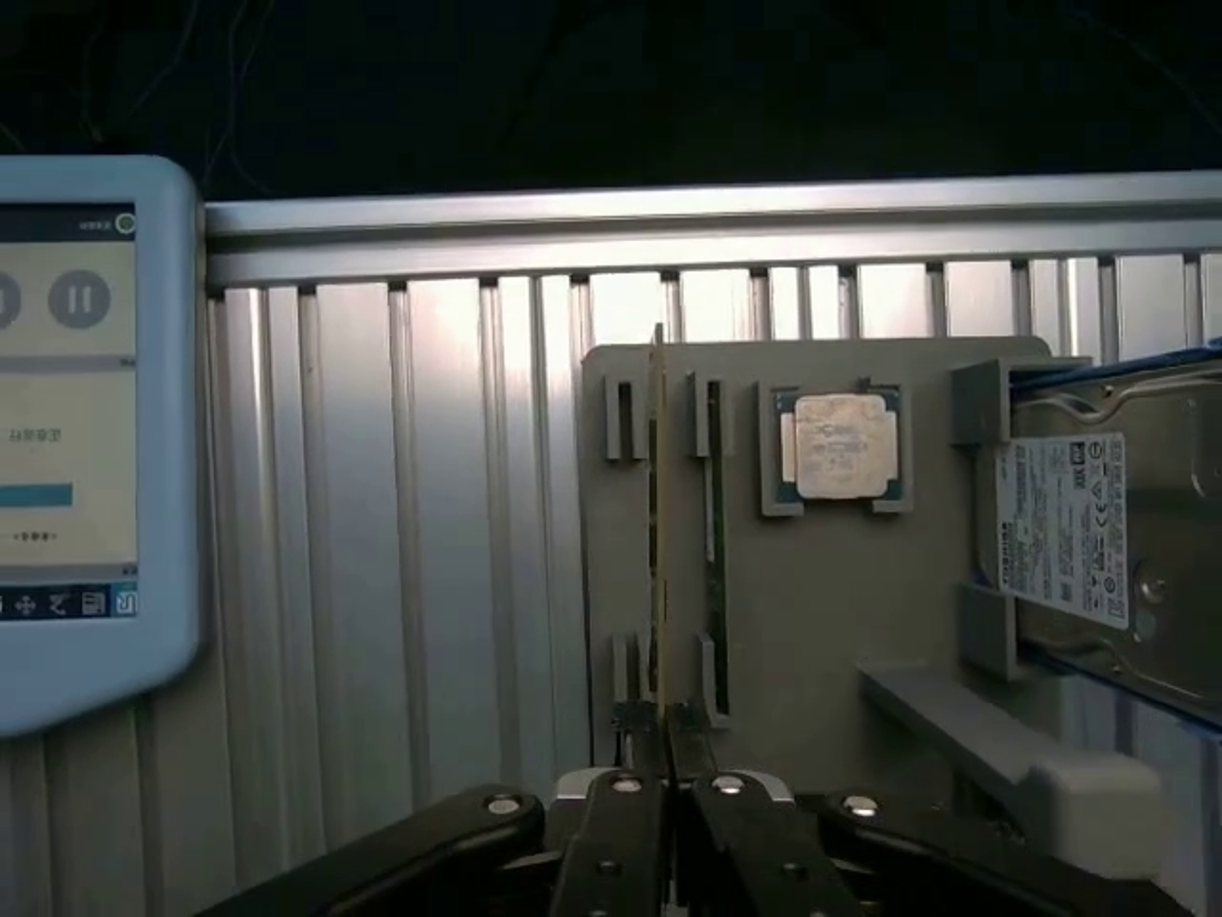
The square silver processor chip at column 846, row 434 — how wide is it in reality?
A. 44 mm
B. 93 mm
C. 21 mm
A
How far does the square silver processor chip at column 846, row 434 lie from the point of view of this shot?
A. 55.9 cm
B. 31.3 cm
B
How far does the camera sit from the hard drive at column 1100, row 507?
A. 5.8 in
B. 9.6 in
B
